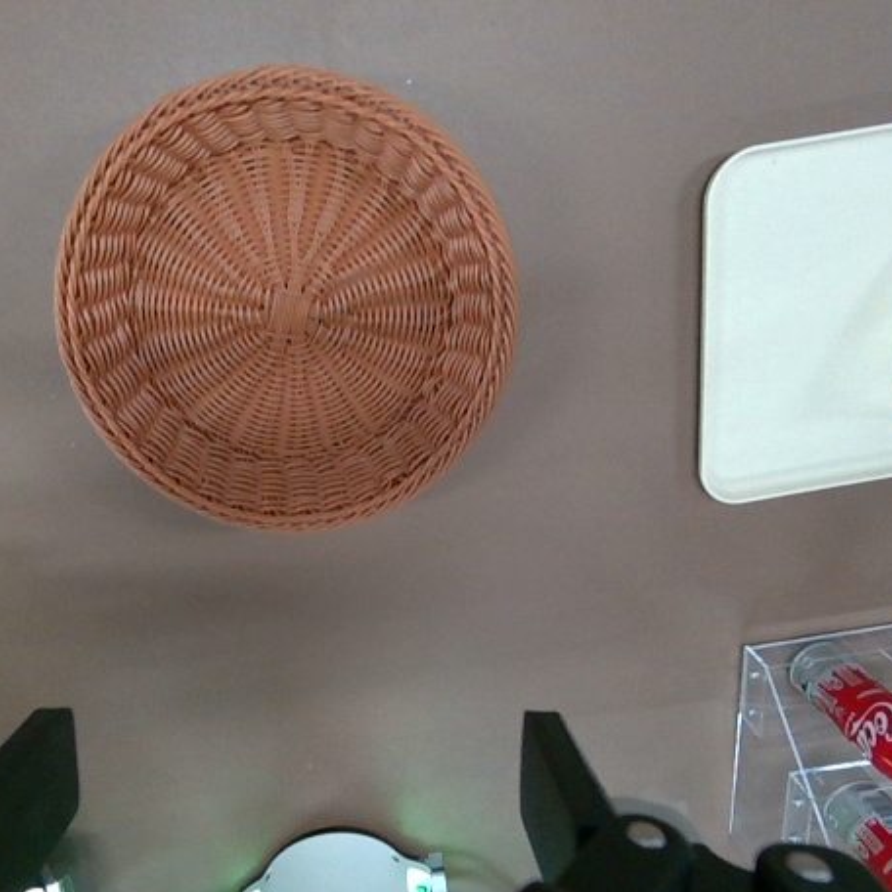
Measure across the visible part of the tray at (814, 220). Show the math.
Physical size ≈ 26.5 cm
Edge pixels: (841, 133), (841, 484)
Size in pixels = 484 - 133 = 351 px
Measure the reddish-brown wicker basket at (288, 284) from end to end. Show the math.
Physical size ≈ 28.9 cm
Edge pixels: (286, 67), (286, 529)
Size in pixels = 529 - 67 = 462 px
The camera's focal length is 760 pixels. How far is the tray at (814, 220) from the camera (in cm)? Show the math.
Depth = focal length * physical size / size in pixels = 760 * 26.5 / 351 = 57.4 cm
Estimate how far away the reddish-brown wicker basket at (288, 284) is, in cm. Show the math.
Depth = focal length * physical size / size in pixels = 760 * 28.9 / 462 = 47.5 cm
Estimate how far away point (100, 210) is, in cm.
45.6
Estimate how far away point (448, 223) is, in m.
0.49
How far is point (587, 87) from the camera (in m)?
0.49
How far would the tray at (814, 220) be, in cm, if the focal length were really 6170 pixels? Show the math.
Depth = focal length * physical size / size in pixels = 6170 * 26.5 / 351 = 465.8 cm
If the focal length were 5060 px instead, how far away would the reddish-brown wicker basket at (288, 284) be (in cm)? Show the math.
Depth = focal length * physical size / size in pixels = 5060 * 28.9 / 462 = 316.5 cm
